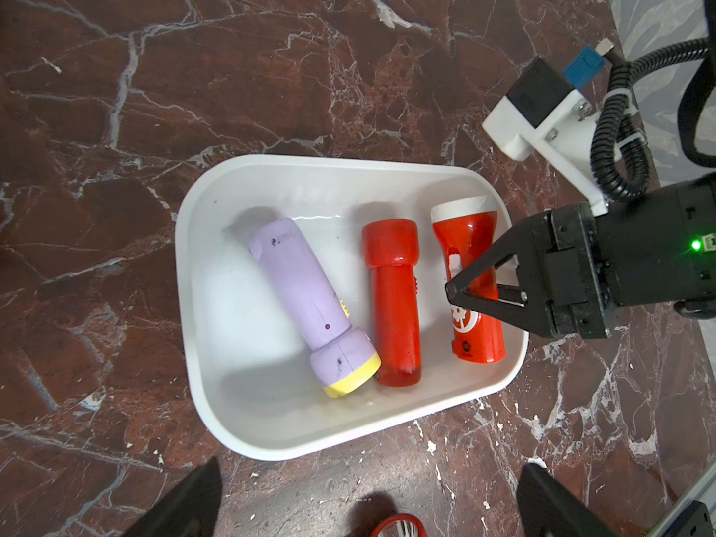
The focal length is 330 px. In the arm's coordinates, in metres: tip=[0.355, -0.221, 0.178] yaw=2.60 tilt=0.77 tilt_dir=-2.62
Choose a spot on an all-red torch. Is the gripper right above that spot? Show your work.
All-red torch: pixel (393, 300)
Where the gripper would land: (275, 407)
Offset right in the image ≈ 0.081 m
Offset up in the image ≈ 0.073 m
Image right, in the arm's axes = (cos(yaw), sin(yaw)) = (cos(2.60), sin(2.60)) = (-0.857, 0.516)
Image up, in the arm's axes = (-sin(yaw), cos(yaw)) = (-0.516, -0.857)
Move = offset right × image right + offset up × image up = 0.081 × (-0.857, 0.516) + 0.073 × (-0.516, -0.857) = (-0.107, -0.021) m
Goal = tip + move = (0.355, -0.221) + (-0.107, -0.021) = (0.248, -0.242) m
Distance to move = √((-0.107)² + (-0.021)²) = 0.109 m
Lined up (within 0.02 m)? 0.109 ≥ 0.02, so no
